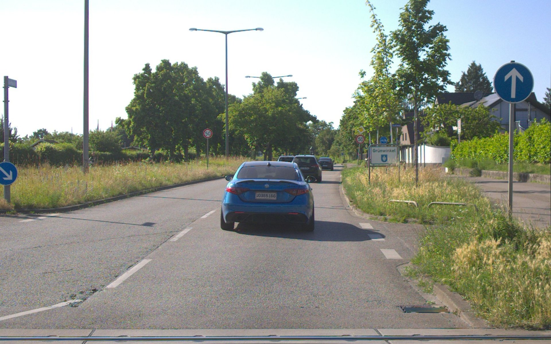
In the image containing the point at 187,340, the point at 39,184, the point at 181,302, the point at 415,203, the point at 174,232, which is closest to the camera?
the point at 187,340

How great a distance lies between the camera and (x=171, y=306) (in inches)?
407

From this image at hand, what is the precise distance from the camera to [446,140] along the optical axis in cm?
7571

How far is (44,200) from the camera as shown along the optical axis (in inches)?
997

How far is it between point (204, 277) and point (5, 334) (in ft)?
13.8

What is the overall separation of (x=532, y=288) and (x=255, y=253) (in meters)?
6.93

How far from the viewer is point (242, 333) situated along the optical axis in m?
8.93

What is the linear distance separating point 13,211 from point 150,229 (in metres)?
5.74

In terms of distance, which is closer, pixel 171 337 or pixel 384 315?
pixel 171 337

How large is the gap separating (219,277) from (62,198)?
44.7 feet

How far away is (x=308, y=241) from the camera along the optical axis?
18056 millimetres

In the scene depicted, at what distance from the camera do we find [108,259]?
14733mm

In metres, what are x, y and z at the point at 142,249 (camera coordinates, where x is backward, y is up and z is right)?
(-16.14, -1.32, -2.15)

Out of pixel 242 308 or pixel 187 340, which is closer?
pixel 187 340

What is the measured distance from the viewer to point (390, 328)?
30.2 ft

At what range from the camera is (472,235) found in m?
13.4

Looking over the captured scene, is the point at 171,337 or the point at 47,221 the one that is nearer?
the point at 171,337

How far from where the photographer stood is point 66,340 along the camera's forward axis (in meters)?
8.51

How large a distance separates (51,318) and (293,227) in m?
9.54

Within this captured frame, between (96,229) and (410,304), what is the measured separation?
1036 cm

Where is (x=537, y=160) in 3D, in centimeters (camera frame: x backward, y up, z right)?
(-4255, 34, 1143)

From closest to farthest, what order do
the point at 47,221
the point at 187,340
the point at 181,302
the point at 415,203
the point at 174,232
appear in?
the point at 187,340, the point at 181,302, the point at 174,232, the point at 47,221, the point at 415,203

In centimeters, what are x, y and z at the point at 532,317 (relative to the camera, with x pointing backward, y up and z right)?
(-932, -141, 245)
